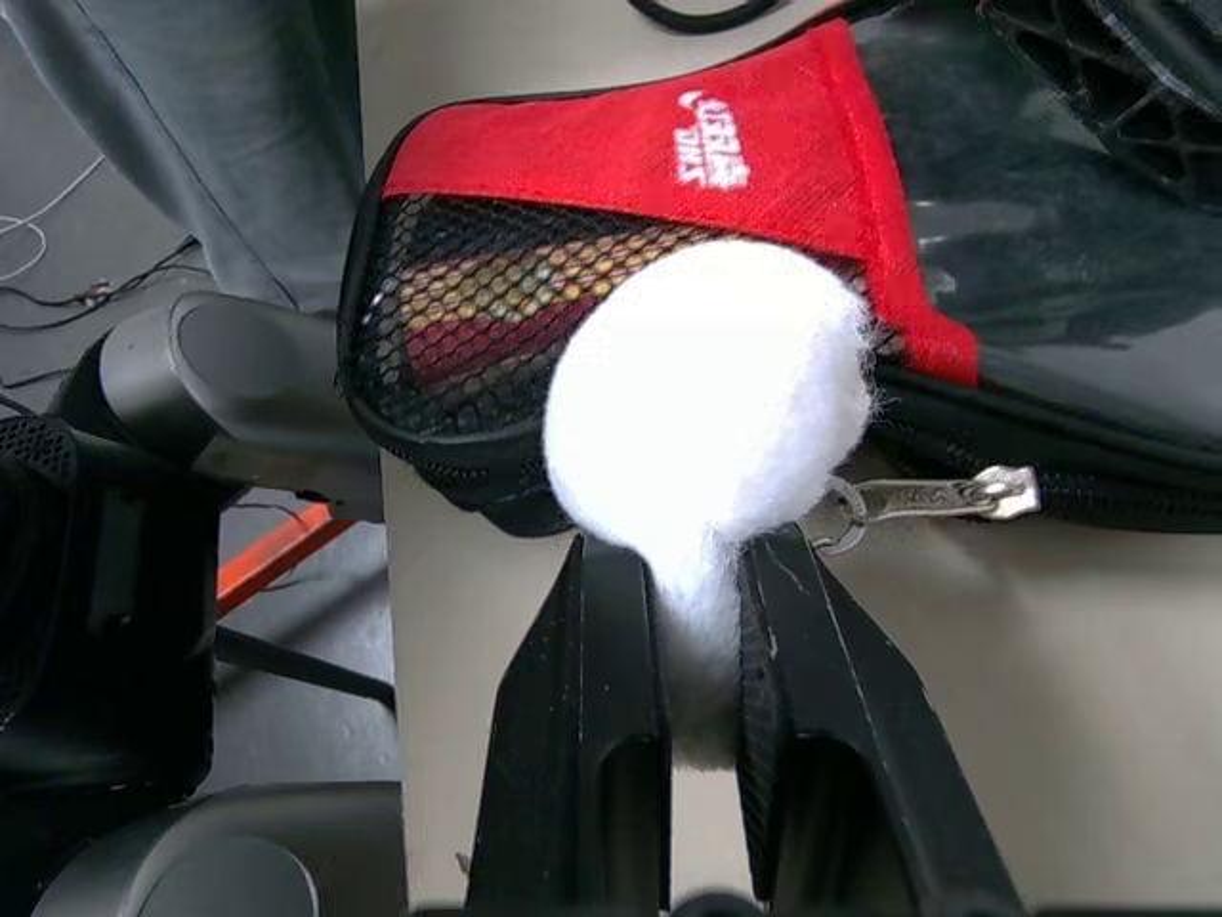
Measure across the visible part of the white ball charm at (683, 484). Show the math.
Actual size: about 2.8 cm
Edges: (544, 429), (784, 524)
Apparent size = sqrt((784 - 544)^2 + (524 - 429)^2) = 258 px
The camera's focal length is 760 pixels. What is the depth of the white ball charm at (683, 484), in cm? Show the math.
Distance = focal length * actual size / apparent size = 760 * 2.8 / 258 = 8.2 cm
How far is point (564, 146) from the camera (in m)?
0.183
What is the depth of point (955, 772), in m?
0.059
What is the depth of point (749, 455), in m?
0.077
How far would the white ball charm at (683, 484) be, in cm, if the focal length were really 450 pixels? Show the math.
Distance = focal length * actual size / apparent size = 450 * 2.8 / 258 = 4.9 cm
